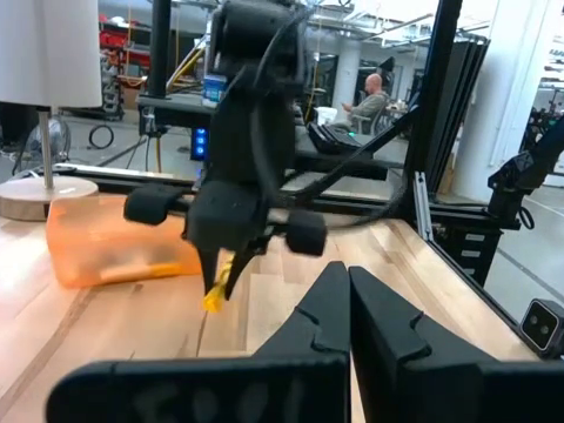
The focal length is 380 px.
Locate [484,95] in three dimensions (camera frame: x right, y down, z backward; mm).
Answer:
(1886, -1077, -3370)

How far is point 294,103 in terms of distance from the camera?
289 mm

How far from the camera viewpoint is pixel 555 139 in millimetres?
663

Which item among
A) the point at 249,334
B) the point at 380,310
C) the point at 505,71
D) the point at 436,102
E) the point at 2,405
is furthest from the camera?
the point at 505,71

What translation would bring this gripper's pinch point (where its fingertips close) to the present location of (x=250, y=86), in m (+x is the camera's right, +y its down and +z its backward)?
(-0.041, -0.106, -0.156)

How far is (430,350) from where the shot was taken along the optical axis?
59mm

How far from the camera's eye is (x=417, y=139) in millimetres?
745

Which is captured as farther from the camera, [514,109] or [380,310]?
[514,109]

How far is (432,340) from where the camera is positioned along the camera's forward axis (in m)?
0.062

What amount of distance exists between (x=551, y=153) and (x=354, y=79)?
11.401 ft

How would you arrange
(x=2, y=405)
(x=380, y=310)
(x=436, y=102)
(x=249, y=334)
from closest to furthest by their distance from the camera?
(x=380, y=310), (x=2, y=405), (x=249, y=334), (x=436, y=102)

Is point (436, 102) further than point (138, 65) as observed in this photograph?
No

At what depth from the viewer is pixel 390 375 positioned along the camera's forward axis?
2.50 inches

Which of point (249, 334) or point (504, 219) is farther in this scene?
point (504, 219)

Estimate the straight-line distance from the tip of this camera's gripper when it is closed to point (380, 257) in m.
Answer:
0.499

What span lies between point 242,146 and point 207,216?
0.060m

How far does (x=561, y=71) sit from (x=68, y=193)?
4.890m

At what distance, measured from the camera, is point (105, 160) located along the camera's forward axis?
316.5 cm

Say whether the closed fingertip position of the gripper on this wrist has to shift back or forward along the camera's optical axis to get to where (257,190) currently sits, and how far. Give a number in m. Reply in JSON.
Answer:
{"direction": "forward", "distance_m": 0.192}

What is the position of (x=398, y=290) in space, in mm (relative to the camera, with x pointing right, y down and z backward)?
(156, 106, -493)

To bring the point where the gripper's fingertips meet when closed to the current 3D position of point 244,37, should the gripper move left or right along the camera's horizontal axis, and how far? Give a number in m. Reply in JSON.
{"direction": "left", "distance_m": 0.047}

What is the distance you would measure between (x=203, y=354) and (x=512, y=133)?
3.849 m

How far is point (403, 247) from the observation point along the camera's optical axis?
0.630m

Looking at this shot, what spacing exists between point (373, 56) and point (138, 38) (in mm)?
2284

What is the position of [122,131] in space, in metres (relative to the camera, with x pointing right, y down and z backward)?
(-1.528, -0.779, -3.837)

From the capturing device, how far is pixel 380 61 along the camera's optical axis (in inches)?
150.23

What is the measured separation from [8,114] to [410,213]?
3.384m
